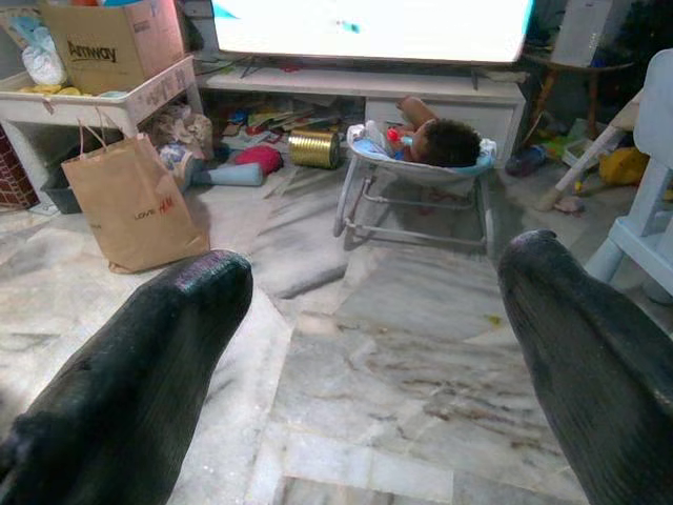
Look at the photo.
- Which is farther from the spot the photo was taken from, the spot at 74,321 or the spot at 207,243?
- The spot at 207,243
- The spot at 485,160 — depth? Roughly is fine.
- ~104 cm
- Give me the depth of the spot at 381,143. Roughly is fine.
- ~123 cm
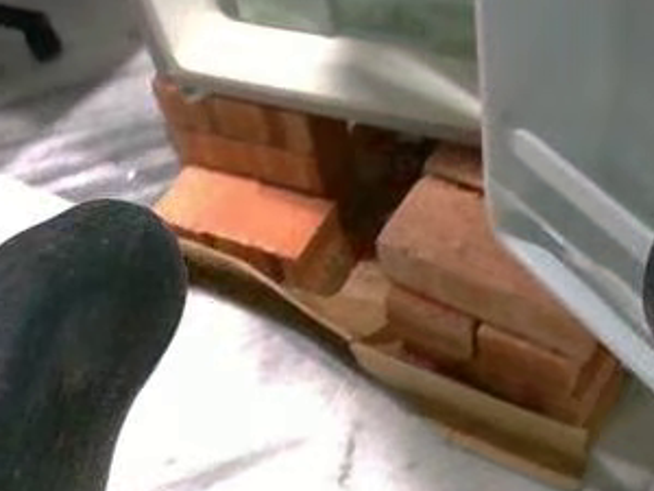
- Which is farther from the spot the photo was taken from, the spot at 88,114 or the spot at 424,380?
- The spot at 88,114
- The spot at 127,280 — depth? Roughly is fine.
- ~9 cm
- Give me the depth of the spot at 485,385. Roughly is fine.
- ~84 cm
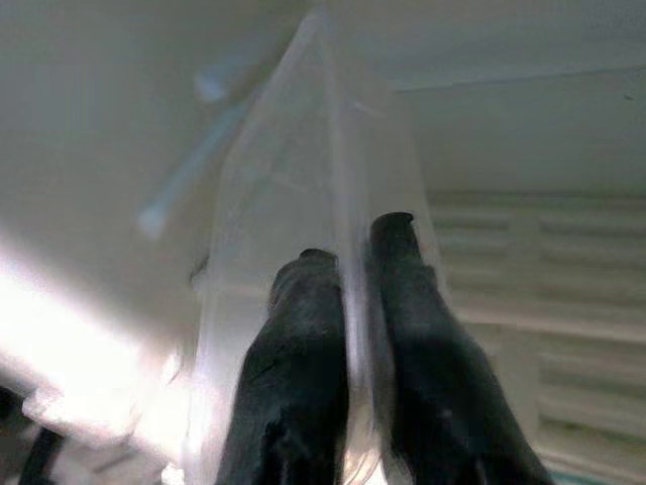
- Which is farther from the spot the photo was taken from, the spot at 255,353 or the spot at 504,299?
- The spot at 504,299
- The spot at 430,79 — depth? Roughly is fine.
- ~33 cm
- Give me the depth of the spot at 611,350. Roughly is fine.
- ~29 cm
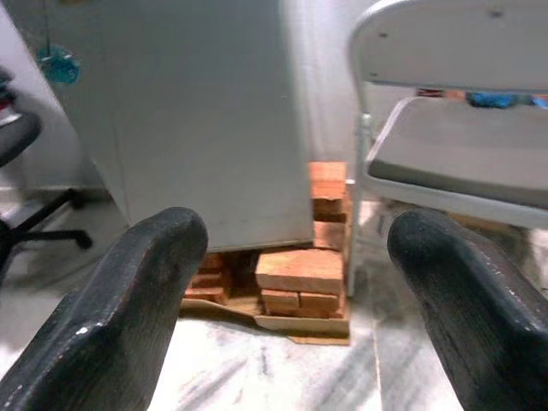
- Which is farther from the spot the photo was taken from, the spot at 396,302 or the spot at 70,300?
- The spot at 396,302
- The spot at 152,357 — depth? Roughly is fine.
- ~7 cm
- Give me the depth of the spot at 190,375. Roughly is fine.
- ~84 cm
